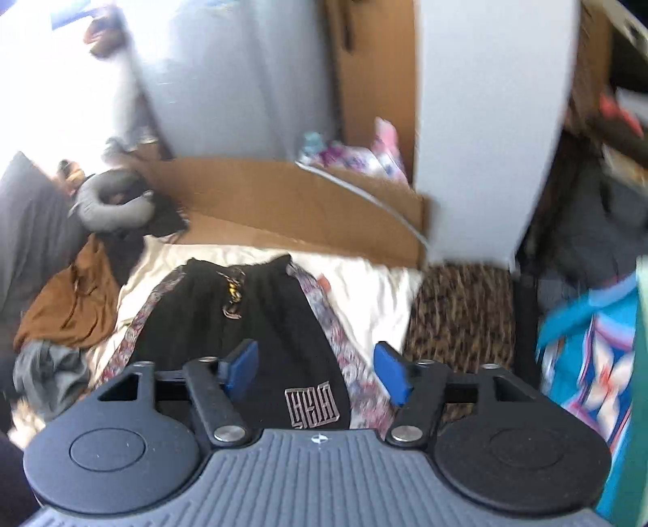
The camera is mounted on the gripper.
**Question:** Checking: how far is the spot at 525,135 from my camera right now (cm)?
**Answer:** about 36.8 cm

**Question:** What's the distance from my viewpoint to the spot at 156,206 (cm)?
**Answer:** about 91.2 cm

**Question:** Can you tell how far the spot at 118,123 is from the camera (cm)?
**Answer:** about 69.3 cm

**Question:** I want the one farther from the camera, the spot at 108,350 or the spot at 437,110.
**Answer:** the spot at 108,350

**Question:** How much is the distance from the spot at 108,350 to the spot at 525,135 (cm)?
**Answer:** about 100.4 cm

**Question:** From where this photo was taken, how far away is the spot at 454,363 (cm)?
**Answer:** about 46.0 cm

